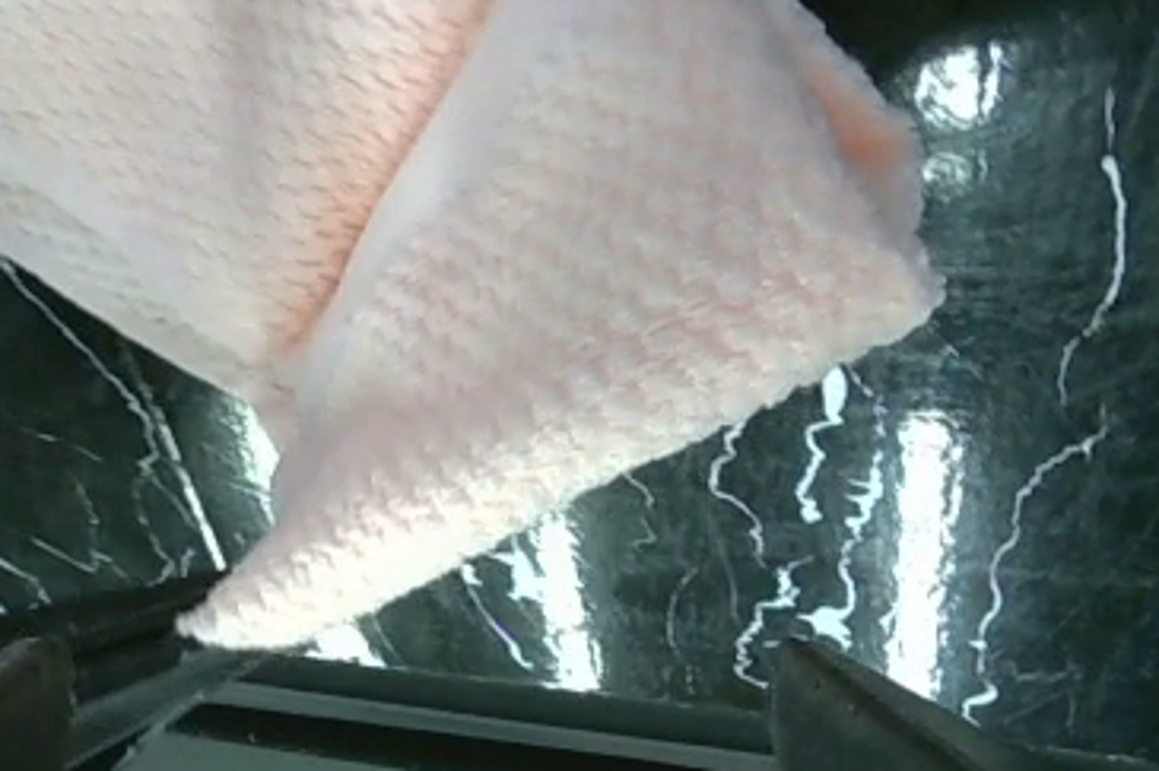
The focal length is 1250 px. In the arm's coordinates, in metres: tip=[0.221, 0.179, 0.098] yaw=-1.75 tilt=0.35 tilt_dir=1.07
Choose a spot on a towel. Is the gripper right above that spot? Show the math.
Towel: pixel (350, 58)
Going straight down, the gripper lands at: (475, 532)
Offset right in the image ≈ -0.035 m
Offset up in the image ≈ 0.038 m
Image right, in the arm's axes = (cos(yaw), sin(yaw)) = (cos(-1.75), sin(-1.75)) = (-0.178, -0.984)
Image up, in the arm's axes = (-sin(yaw), cos(yaw)) = (0.984, -0.178)
Move = offset right × image right + offset up × image up = -0.035 × (-0.178, -0.984) + 0.038 × (0.984, -0.178) = (0.044, 0.028) m
Target = tip + move = (0.221, 0.179) + (0.044, 0.028) = (0.265, 0.207) m
Distance to move = √(0.044² + 0.028²) = 0.052 m
Lined up (within 0.02 m)? 0.052 ≥ 0.02, so no
